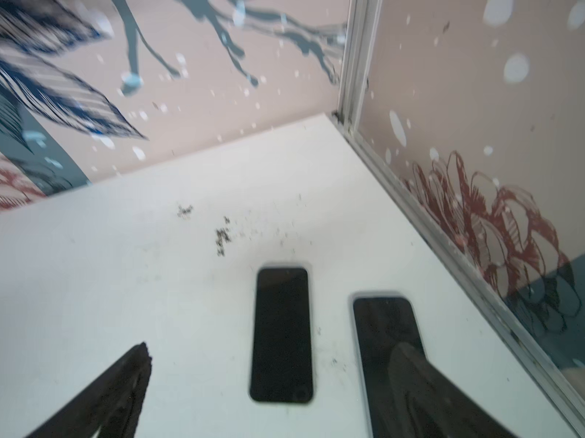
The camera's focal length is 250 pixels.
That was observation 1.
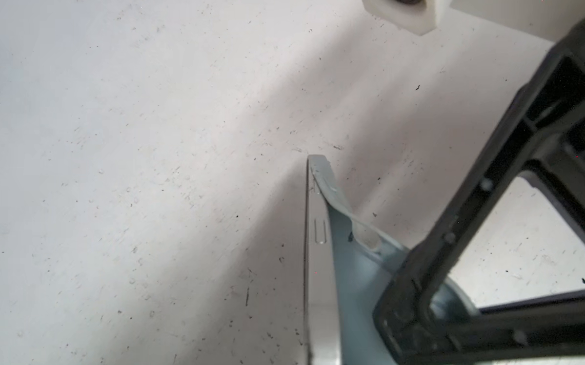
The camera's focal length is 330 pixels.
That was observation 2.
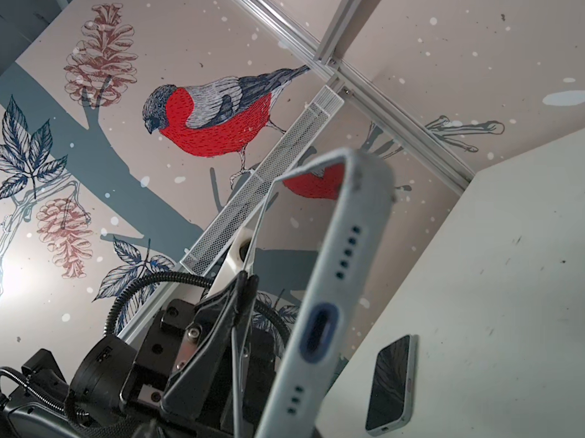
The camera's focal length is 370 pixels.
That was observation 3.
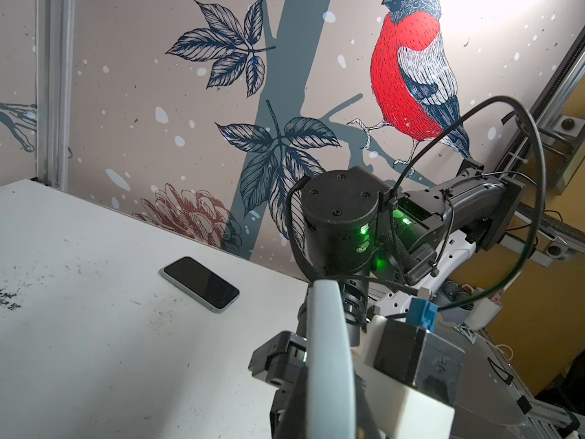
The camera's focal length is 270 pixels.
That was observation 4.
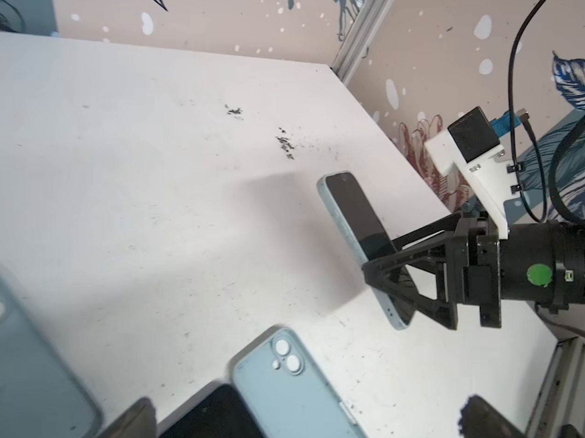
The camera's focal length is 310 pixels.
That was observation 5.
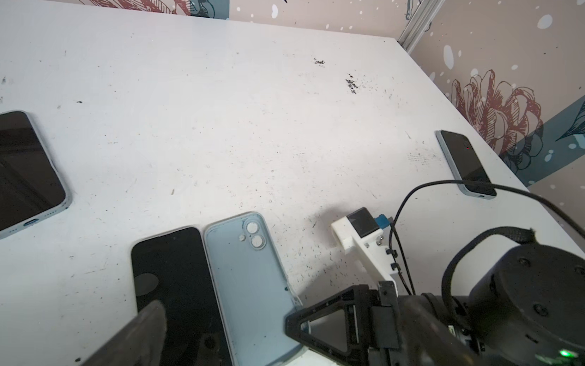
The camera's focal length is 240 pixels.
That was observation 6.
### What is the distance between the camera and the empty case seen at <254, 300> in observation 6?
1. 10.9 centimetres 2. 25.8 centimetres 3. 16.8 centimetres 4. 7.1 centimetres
2

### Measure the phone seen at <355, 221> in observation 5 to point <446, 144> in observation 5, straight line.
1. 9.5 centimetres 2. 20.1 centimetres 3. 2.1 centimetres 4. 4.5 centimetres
1

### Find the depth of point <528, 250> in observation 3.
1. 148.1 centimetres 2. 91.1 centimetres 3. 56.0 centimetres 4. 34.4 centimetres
3

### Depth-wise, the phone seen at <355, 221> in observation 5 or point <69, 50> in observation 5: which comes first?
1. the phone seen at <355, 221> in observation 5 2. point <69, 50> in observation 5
1

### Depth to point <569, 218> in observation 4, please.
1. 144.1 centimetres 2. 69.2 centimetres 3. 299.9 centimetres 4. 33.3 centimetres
2

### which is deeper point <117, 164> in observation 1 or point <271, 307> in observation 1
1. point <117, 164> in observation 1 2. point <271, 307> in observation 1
1

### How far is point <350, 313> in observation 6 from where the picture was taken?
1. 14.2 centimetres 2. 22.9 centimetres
2

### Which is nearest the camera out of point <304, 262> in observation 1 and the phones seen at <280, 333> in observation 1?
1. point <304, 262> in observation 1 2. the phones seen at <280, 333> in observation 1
2

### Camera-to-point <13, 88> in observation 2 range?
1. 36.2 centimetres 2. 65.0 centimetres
1

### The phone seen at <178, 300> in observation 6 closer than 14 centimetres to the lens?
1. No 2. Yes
1

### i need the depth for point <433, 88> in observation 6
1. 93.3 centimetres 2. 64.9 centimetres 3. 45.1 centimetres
2

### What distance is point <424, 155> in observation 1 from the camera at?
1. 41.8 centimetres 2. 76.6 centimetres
1

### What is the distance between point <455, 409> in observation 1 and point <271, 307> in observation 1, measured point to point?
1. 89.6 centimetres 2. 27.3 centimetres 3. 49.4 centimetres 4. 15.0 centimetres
2

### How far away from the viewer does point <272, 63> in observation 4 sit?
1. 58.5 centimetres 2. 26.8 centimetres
1

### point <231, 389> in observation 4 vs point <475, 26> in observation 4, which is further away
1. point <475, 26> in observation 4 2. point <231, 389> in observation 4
1

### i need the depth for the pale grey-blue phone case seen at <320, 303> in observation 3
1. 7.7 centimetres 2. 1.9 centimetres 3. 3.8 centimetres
1

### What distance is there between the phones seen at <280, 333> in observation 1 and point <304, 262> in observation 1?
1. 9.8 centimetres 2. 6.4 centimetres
1

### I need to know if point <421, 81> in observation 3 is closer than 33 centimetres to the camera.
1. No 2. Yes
1

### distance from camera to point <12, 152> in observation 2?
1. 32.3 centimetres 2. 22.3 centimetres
1

